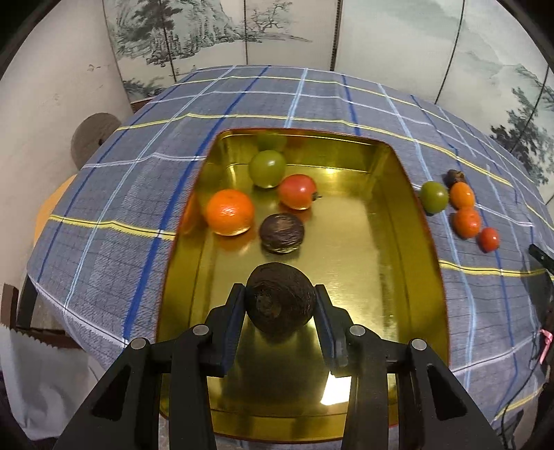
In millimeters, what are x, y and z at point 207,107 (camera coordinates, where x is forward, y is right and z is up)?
(311, -124, 222)

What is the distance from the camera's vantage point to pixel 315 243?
0.18m

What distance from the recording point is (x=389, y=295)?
15.5 centimetres

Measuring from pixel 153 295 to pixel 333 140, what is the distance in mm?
219

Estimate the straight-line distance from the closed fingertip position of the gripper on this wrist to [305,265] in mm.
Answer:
45

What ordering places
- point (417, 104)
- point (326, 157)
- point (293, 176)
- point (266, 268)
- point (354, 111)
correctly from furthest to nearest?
point (417, 104) > point (354, 111) > point (326, 157) > point (293, 176) > point (266, 268)

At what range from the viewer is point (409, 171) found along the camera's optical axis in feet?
0.77

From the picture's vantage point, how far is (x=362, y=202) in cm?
20.3

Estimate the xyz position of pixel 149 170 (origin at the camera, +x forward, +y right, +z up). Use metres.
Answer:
(0.226, -0.163, 0.081)

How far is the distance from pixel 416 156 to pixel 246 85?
14.05 inches

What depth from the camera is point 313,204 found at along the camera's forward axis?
0.654 feet

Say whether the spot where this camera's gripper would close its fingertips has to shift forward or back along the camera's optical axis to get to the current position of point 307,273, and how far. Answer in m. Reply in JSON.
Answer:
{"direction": "forward", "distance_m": 0.034}

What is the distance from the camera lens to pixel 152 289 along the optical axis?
0.505 ft

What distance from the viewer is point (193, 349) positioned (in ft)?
0.21

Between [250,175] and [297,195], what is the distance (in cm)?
5.3

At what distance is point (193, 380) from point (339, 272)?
139mm

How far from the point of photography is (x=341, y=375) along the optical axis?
2.44 inches

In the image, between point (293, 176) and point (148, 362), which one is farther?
point (293, 176)

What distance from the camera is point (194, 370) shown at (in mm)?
54

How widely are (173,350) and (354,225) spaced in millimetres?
173

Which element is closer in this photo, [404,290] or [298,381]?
[298,381]

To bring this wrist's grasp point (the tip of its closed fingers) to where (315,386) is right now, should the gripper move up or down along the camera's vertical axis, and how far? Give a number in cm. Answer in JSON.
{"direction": "down", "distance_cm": 7.2}

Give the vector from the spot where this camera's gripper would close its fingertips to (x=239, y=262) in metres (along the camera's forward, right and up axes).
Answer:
(0.038, -0.031, 0.012)

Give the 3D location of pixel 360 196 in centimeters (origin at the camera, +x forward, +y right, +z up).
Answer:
(20.7, 8.6, 3.9)

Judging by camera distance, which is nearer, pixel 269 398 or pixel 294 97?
pixel 269 398

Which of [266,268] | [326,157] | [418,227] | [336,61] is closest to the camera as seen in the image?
[266,268]

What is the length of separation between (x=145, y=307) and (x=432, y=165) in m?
0.40
